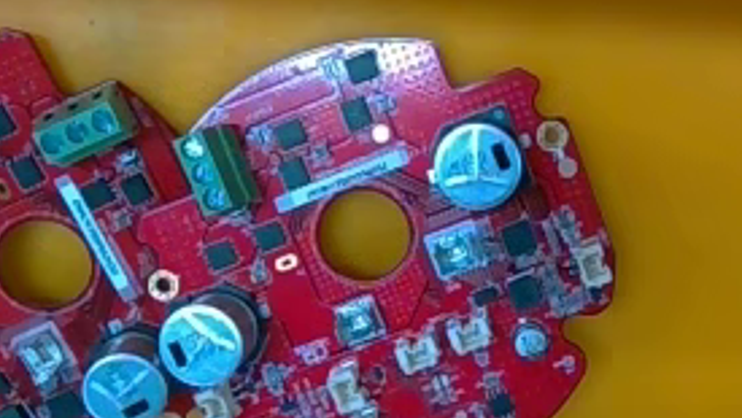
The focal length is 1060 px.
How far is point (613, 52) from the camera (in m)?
0.21
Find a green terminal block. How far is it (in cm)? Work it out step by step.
Position in the image: (95, 120)
Edges: (38, 150), (127, 105)
Apparent size = sqrt((127 - 38)^2 + (150 - 105)^2) = 100 px
True size: about 1.8 cm
Distance from the camera = focal length * true size / apparent size = 1060 * 1.8 / 100 = 19.1 cm
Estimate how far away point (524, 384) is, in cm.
22.4
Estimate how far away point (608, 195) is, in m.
0.22
